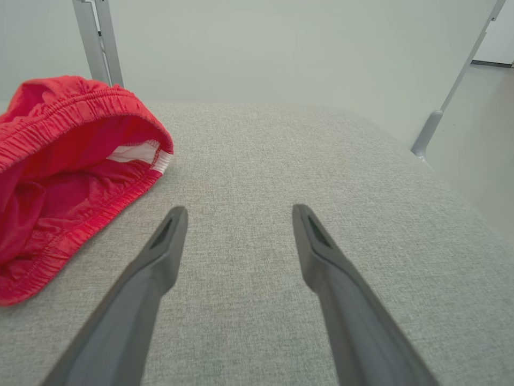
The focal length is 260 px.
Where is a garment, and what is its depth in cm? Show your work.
Position in the image: (9, 186)
Endpoints: (4, 113), (54, 275)
Apparent size = sqrt((54 - 4)^2 + (275 - 113)^2) = 170 px
Physical size ≈ 10.7 cm
Distance = focal length * physical size / apparent size = 260 * 10.7 / 170 = 16.4 cm
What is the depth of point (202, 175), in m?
0.26
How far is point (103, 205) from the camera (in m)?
0.21
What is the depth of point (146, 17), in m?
0.60
